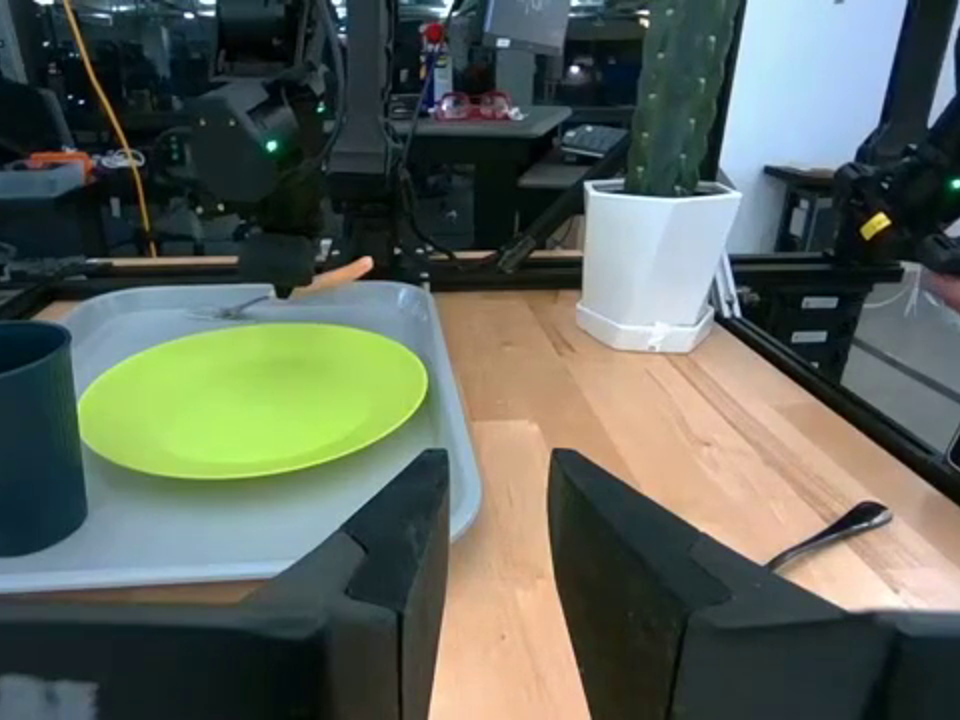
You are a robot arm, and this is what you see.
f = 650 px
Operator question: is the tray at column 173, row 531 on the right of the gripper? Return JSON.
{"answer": false}
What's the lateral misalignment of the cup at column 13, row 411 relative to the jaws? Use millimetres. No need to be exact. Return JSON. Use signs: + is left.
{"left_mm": 210}
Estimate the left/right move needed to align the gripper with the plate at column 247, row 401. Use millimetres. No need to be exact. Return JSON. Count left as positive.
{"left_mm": 155}
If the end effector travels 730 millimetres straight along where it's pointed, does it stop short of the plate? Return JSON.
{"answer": false}
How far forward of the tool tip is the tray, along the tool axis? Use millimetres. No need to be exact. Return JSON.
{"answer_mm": 205}
